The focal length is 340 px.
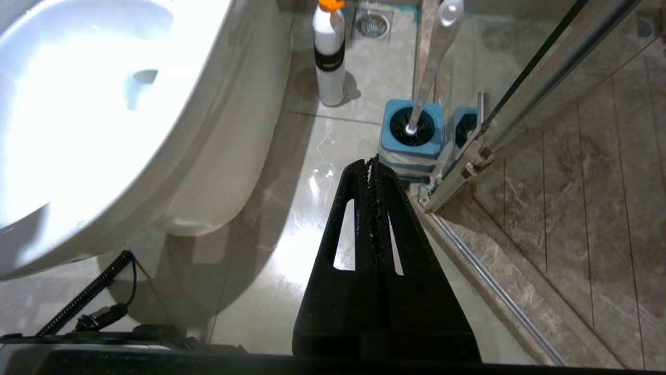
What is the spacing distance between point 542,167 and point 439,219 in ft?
0.872

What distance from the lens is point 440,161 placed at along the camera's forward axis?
0.564 metres

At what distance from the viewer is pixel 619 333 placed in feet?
1.948

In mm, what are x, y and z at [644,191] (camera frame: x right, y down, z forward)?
(651, 9, 682)

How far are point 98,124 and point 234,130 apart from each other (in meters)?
0.208

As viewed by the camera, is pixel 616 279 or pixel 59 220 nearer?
pixel 59 220

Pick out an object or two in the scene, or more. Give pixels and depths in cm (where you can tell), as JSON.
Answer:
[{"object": "orange cap", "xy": [332, 4]}, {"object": "holder", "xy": [411, 133], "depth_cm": 57.6}]

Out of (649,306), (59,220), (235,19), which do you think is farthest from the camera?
(649,306)

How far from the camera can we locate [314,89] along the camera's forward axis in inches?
32.38

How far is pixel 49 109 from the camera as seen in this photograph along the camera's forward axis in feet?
1.590

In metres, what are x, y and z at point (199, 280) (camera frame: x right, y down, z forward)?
(-0.275, 0.193, 0.684)

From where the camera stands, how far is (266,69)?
2.292ft

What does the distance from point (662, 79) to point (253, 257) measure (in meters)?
1.017

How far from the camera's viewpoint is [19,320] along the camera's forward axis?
26.94 inches

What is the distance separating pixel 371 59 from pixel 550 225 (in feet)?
1.818

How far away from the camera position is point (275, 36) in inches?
28.51

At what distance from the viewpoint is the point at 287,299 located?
66.0 cm

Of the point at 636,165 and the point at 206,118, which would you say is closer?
the point at 206,118
